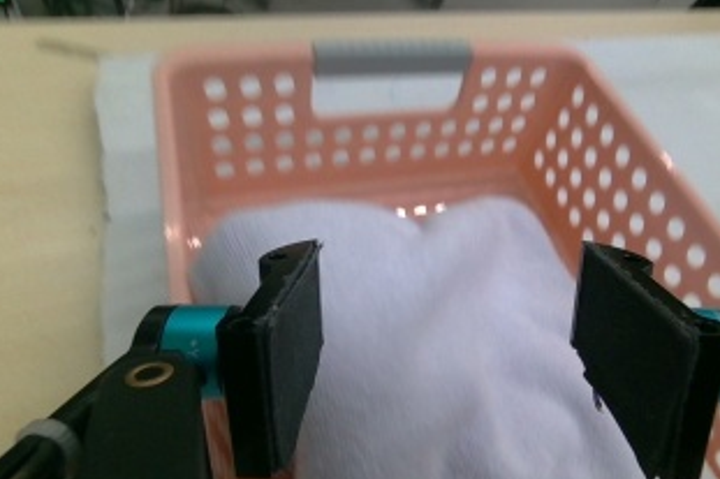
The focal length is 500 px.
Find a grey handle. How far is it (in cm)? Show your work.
Position in the image: (392, 56)
Edges: (313, 59), (471, 59)
Apparent span = 471 − 313 = 158 px
Physical span ≈ 7.7 cm
Distance = focal length × physical span ÷ apparent span = 500 × 7.7 ÷ 158 = 24.4 cm
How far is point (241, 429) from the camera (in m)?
0.07
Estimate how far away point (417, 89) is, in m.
0.36
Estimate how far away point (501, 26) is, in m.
0.47
